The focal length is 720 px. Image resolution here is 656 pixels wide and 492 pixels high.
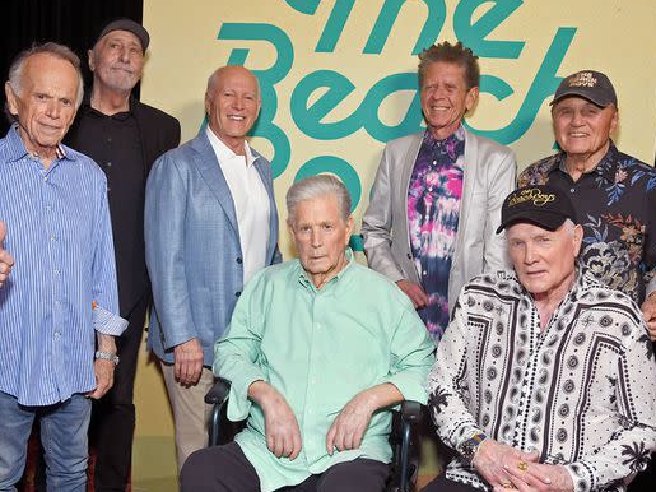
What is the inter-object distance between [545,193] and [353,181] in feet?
4.51

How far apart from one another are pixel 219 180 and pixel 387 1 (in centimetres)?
123

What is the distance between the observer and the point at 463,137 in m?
3.06

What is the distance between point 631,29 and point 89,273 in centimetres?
249

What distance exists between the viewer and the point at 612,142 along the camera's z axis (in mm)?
2889

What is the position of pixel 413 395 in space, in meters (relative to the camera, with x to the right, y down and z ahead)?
(0.29, 0.51, 2.43)

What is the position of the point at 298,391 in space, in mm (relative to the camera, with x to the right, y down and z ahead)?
(-102, 508, 2497)

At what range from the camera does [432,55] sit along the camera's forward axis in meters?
3.08

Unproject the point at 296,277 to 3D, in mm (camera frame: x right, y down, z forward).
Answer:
(-118, 115, 2640)

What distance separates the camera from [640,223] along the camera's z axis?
2.77 metres

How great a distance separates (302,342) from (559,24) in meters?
1.88

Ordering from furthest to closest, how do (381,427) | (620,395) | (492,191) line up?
1. (492,191)
2. (381,427)
3. (620,395)

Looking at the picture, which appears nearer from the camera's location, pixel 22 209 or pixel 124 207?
pixel 22 209

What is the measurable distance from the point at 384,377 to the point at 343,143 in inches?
53.9

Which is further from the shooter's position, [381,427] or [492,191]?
[492,191]

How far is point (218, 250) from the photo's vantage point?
291 centimetres

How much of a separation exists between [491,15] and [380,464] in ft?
6.79

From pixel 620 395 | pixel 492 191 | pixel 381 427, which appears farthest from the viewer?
pixel 492 191

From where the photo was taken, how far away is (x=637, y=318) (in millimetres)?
2188

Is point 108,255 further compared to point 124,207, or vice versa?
point 124,207

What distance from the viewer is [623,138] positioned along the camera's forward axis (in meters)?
3.22

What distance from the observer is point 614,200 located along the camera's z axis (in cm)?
276

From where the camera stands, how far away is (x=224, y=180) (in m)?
2.94
